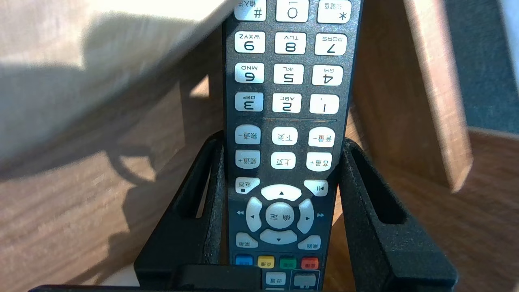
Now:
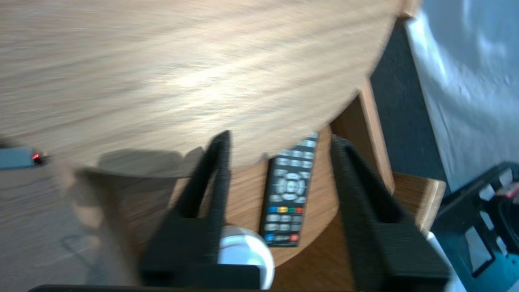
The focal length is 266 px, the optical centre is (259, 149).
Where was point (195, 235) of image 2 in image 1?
on the gripper
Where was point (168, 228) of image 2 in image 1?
on the gripper
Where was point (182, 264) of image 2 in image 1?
on the gripper
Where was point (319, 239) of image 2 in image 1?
hidden
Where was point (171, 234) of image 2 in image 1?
on the gripper
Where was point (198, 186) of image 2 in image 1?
on the gripper
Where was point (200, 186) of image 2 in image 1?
on the gripper
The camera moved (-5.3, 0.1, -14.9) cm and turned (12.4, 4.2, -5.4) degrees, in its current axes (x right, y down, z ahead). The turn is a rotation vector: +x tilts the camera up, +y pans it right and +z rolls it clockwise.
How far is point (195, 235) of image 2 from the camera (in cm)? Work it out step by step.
Same point in image 1: it moves with the camera, so can't triangulate
Depth by eye ≈ 7.7 cm
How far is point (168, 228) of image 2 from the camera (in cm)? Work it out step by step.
Same point in image 1: it moves with the camera, so can't triangulate
Depth by eye ≈ 7.9 cm
